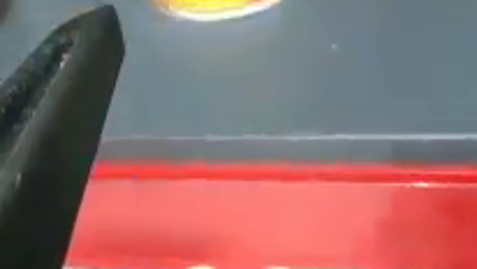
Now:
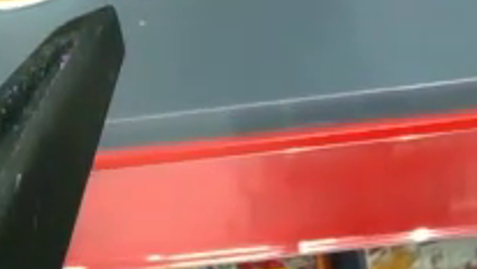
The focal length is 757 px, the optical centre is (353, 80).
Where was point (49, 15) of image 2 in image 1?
[242, 29]
